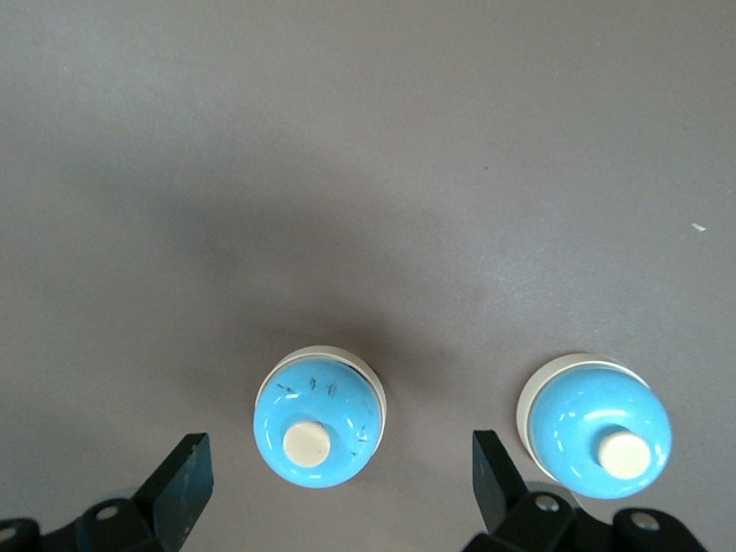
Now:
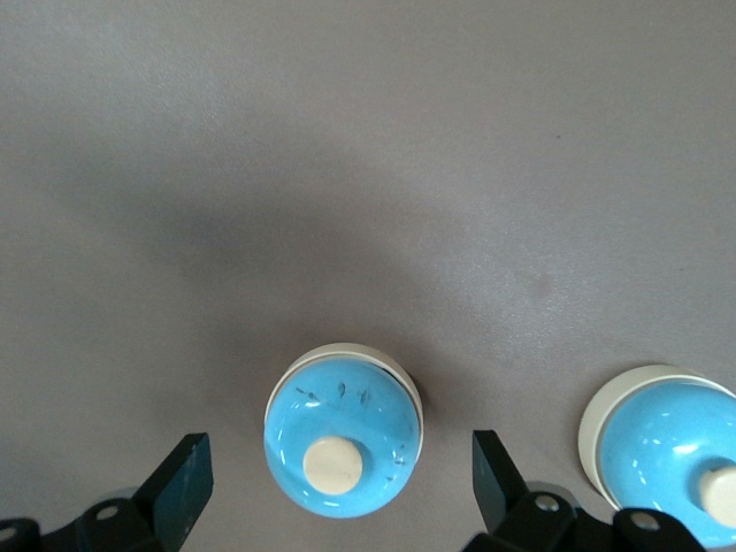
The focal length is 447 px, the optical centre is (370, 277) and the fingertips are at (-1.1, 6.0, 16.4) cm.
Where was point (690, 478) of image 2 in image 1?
[593, 443]
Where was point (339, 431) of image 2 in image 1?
[311, 417]
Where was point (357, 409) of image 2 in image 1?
[325, 399]
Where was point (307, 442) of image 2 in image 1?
[286, 426]
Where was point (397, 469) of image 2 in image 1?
[361, 446]
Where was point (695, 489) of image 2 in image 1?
[596, 451]
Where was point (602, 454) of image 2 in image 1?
[531, 427]
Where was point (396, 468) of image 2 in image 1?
[360, 445]
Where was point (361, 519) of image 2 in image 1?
[334, 487]
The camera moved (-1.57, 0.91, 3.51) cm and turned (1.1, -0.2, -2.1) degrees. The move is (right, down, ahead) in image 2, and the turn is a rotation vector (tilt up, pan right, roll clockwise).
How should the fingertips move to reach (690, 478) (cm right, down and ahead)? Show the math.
Match in image 1: (593, 443)
Lens distortion: small
Corrected for the turn = (593, 443) rotated by (-1.1, 0.2, 2.1) degrees = (590, 461)
Shift in x = 590 − 690 = -100 px
Pixels from centre = 590 − 370 = 220 px
Depth = (focal length × move right − pixels from centre × move ahead) / shift = (447 × (-1.57) − 220 × 3.51) / (-100) = (-701.79 − 772.2) / (-100) = -1473.99 / (-100) = 14.7 cm
Right of the camera ≈ 10.7 cm
Down from the camera ≈ 6.7 cm
Offset = (right, down, depth) − fingertips = (10.7, 6.7, 14.7) − (-1.1, 6.0, 16.4) = (11.8, 0.7, -1.7) cm
Is that point where the fingertips would close? no
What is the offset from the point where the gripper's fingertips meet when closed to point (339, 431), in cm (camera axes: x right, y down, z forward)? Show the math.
Match in image 1: (311, 417)
Lens distortion: small
Corrected for the turn = (311, 417) rotated by (-1.1, 0.2, 2.1) degrees = (307, 424)
Shift in x = 307 − 339 = -32 px
Pixels from centre = 307 − 370 = -63 px
Depth = (focal length × move right − pixels from centre × move ahead) / shift = (447 × (-1.57) − (-63) × 3.51) / (-32) = (-701.79 − (-221.13)) / (-32) = -480.66 / (-32) = 15.0 cm
Right of the camera = (x − centre x) × depth / focal length = (339 − 370) × 15.0 / 447 = -1.0 cm
Down from the camera = (y − centre y) × depth / focal length = (431 − 277) × 15.0 / 447 = 5.2 cm
Offset = (right, down, depth) − fingertips = (-1.0, 5.2, 15.0) − (-1.1, 6.0, 16.4) = (0.1, -0.8, -1.4) cm
Is that point where the fingertips would close? yes
